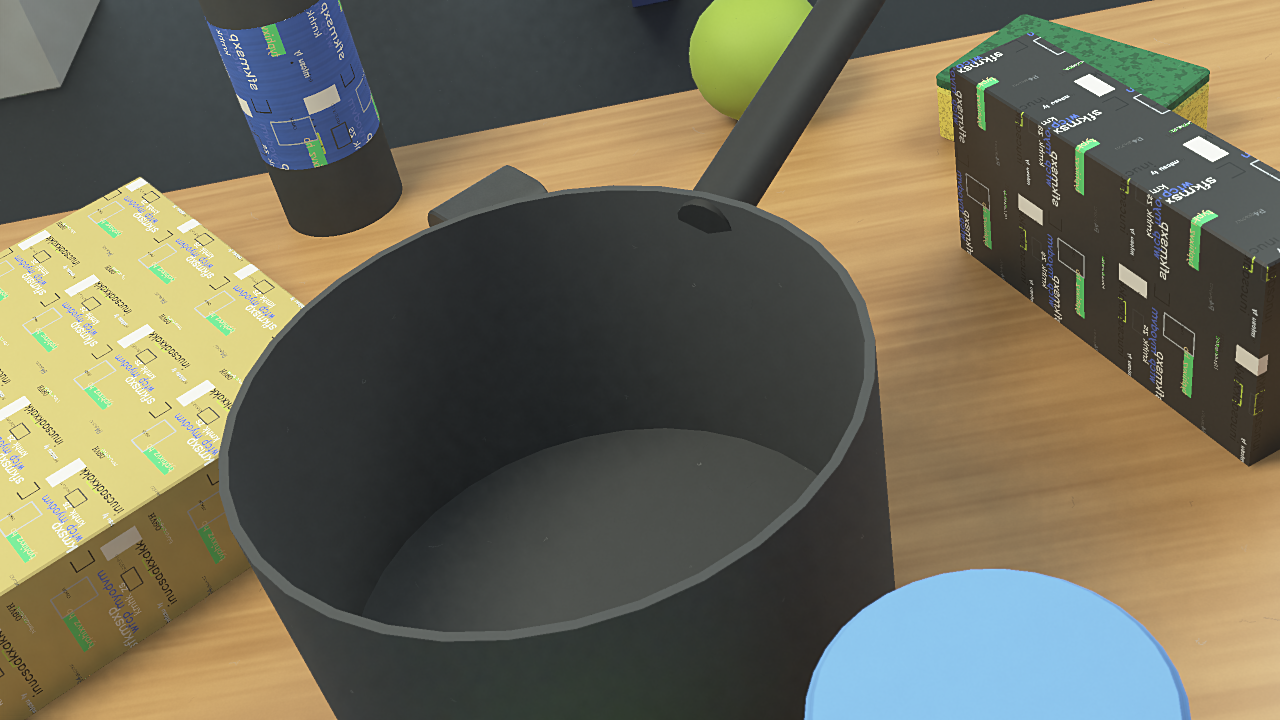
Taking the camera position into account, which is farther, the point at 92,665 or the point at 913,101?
the point at 913,101

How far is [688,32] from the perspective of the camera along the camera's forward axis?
2.614 meters

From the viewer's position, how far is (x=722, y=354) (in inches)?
22.35

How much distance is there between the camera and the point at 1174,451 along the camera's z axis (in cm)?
55.2

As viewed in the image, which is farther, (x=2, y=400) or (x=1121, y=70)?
(x=1121, y=70)

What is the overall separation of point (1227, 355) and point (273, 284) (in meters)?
0.369

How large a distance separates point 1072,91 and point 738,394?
6.60 inches

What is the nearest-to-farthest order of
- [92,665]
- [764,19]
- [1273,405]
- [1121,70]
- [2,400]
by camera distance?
1. [1273,405]
2. [92,665]
3. [2,400]
4. [1121,70]
5. [764,19]

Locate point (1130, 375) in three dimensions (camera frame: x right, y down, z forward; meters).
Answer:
(0.184, 0.006, 0.583)

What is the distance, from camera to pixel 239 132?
2.641 meters

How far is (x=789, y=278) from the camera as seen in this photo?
0.515 meters

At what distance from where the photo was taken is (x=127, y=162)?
2.634 metres

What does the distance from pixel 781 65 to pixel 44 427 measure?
311mm

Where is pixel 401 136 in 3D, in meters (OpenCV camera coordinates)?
(-0.389, -0.364, 2.529)

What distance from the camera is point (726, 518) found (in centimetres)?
56.2

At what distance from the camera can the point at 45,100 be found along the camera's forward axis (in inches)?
113.09

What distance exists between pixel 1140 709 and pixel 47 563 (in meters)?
0.381
